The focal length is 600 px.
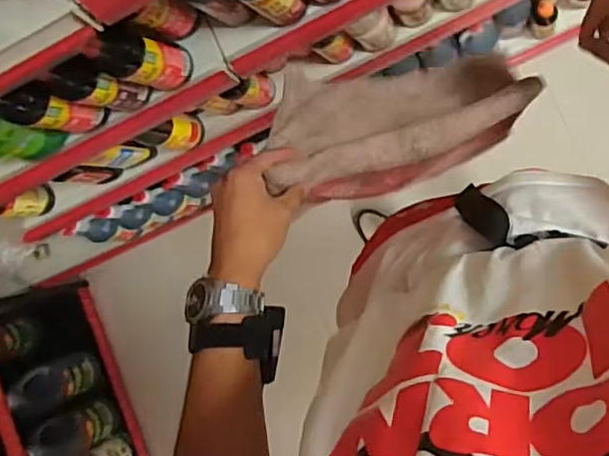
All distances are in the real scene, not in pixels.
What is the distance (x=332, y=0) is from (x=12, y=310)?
1415mm

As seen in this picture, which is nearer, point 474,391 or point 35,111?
point 474,391

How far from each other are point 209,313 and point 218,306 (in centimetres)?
1.0

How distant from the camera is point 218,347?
0.521 metres

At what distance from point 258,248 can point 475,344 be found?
27.0cm

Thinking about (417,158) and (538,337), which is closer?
(538,337)

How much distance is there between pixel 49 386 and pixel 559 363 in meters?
1.670

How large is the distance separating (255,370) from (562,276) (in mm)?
281

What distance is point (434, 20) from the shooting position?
1073 mm

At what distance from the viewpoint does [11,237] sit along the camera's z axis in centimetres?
135.4

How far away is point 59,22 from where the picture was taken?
65.0 centimetres

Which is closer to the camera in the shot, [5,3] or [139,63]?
[5,3]

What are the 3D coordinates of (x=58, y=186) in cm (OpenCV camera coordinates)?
(-48.3, -9.0, 130.6)

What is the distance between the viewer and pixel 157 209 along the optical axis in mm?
1481

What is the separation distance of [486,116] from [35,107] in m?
0.570

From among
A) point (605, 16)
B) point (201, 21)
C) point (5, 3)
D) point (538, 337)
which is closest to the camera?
point (538, 337)

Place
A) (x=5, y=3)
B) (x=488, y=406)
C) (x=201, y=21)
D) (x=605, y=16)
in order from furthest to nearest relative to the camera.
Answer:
1. (x=201, y=21)
2. (x=5, y=3)
3. (x=605, y=16)
4. (x=488, y=406)

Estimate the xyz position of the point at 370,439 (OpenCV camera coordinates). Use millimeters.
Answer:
(33, 97, 286)

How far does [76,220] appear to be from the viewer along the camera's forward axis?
1.435 meters

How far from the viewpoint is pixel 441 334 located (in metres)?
0.346

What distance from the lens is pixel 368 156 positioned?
0.652 m

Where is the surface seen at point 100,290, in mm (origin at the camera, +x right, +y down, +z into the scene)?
(-586, 175, 1936)

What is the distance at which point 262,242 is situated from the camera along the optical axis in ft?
1.852
